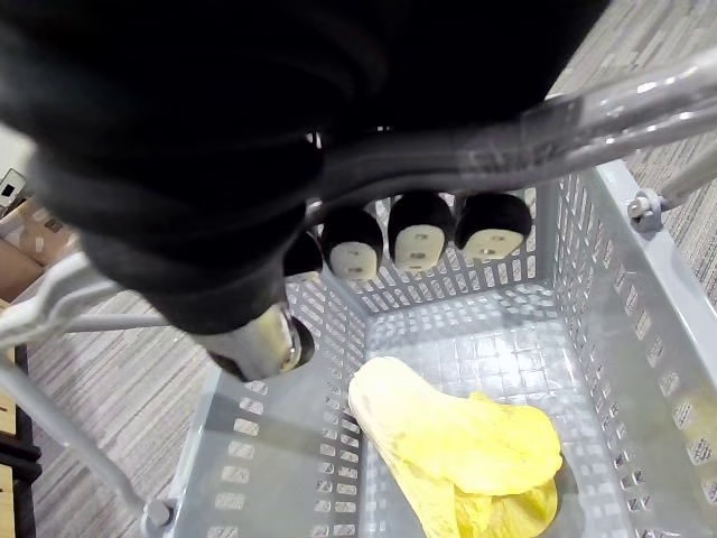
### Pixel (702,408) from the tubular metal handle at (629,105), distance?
About 4.8 inches

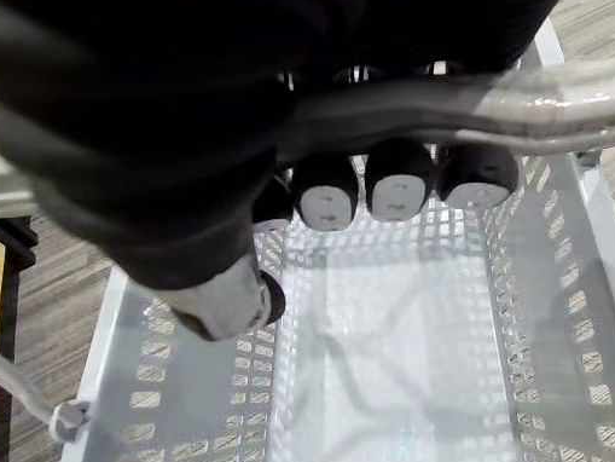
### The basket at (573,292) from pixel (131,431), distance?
About 9.1 inches

